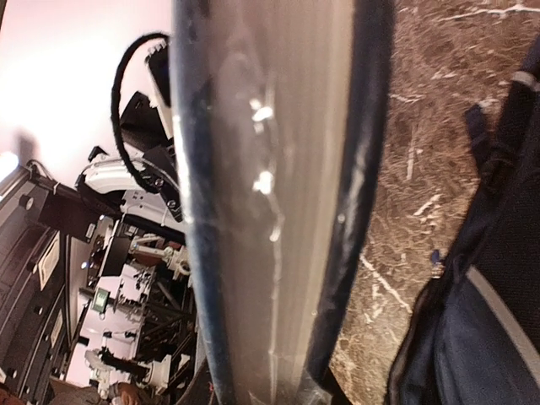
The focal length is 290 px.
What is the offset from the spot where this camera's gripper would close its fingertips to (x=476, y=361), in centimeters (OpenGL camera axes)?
(14.5, -5.6, -4.5)

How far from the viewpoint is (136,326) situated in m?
3.136

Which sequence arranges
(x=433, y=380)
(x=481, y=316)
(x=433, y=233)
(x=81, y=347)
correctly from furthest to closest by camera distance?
(x=81, y=347), (x=433, y=233), (x=433, y=380), (x=481, y=316)

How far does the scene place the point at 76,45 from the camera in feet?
1.789

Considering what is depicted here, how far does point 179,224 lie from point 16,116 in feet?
2.088

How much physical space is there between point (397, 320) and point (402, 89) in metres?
0.353

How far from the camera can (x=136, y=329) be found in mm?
3145

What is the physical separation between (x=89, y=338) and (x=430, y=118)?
12.675 feet

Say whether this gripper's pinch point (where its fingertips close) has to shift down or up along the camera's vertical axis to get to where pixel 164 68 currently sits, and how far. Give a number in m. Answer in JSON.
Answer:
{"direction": "up", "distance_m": 0.156}

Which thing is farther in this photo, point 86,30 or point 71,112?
point 71,112

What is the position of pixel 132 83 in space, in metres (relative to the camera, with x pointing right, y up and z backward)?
(-0.323, 0.297, -0.633)

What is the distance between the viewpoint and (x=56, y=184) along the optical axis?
0.767m

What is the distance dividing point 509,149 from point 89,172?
0.592 m

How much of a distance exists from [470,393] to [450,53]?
42.0 centimetres

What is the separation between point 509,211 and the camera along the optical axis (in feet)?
0.506

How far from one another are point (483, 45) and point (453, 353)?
370 mm

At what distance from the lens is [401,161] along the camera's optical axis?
0.368 metres

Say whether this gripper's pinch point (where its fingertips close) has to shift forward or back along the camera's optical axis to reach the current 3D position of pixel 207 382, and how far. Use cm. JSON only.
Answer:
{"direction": "back", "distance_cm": 2.3}

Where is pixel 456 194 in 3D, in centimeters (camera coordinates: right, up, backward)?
(21.0, 0.9, -26.6)

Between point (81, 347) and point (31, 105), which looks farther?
point (81, 347)

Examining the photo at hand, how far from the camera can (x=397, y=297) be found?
0.292 metres

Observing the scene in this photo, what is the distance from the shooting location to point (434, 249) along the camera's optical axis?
0.884 ft

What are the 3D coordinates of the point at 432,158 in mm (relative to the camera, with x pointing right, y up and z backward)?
(212, 55, -314)

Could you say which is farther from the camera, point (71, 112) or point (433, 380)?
point (71, 112)

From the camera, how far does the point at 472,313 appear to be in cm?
15.9

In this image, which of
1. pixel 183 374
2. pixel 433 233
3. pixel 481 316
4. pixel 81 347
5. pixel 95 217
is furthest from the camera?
pixel 81 347

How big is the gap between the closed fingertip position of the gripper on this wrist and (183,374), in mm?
984
